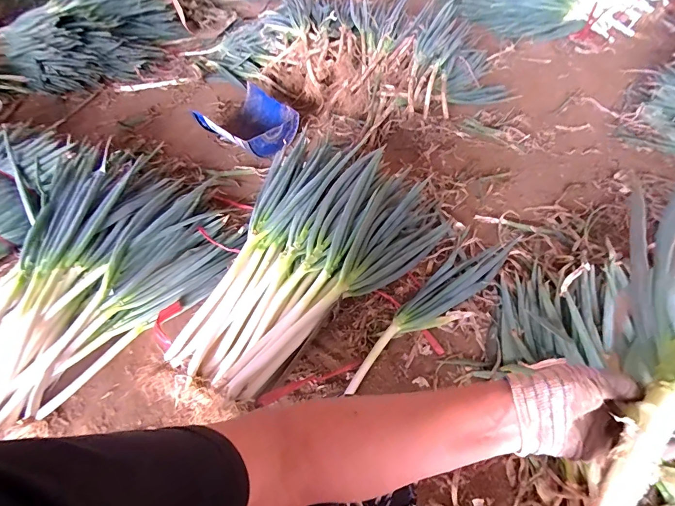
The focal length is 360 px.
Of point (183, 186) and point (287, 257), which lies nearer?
point (287, 257)

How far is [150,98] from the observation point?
216.8cm

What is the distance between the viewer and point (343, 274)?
2.784 feet

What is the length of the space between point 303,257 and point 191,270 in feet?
1.328

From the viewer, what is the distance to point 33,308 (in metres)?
1.007

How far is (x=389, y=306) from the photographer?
102.0 cm

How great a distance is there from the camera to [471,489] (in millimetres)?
732

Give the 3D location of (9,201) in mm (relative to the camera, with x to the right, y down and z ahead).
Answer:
(-1121, -176, 1228)

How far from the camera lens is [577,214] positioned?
1.208m

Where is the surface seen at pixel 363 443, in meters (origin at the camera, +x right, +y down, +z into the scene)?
(0.024, 0.171, 0.321)

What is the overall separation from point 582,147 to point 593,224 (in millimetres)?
528

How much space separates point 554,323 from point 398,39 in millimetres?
1703

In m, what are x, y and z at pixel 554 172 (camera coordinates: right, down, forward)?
(0.853, -0.316, 1.415)

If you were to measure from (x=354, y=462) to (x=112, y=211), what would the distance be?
1169 millimetres

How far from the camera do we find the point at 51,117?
2.131 meters

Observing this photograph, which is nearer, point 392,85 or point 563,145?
point 563,145

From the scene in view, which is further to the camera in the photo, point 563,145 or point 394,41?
point 394,41

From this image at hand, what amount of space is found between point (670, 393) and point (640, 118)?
6.181ft

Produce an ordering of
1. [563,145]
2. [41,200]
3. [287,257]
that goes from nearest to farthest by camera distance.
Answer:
[287,257] < [41,200] < [563,145]

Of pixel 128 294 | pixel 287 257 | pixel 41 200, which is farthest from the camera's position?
pixel 41 200

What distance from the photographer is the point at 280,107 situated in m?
1.639

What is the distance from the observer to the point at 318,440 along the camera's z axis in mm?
319

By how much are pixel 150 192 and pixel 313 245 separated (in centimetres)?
69.6
